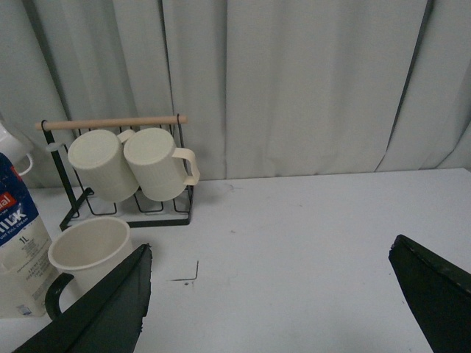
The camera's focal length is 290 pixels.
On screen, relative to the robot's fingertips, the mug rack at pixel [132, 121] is higher.
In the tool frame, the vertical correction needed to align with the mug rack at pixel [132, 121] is 92 millimeters down.
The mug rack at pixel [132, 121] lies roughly 448 millimeters from the fingertips.
